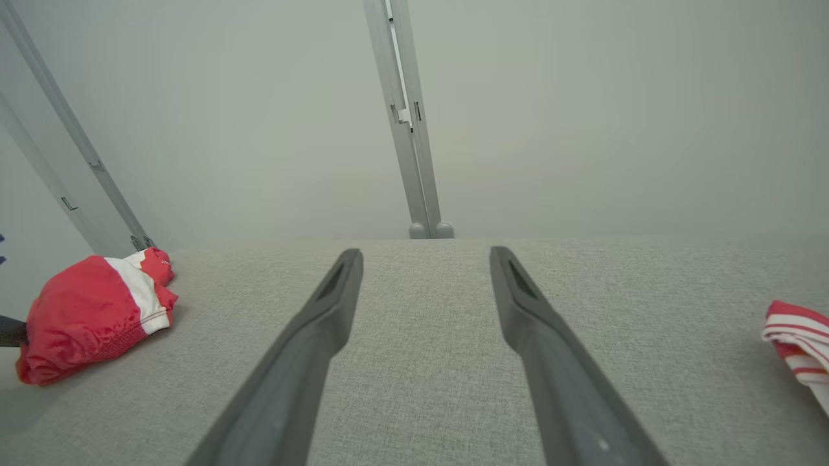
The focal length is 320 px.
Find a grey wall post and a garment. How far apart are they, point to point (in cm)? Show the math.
Grey wall post: pixel (414, 162), depth: about 68.4 cm
Garment: pixel (91, 310), depth: about 30.8 cm
Difference across the image: about 39.7 cm
Depth difference = 68.4 - 30.8 = 37.6 cm
Total distance = sqrt(difference across the image^2 + depth difference^2) = sqrt(39.7^2 + 37.6^2) = 54.7 cm
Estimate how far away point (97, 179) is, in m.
0.961
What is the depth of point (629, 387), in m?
0.194
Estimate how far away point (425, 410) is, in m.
0.205
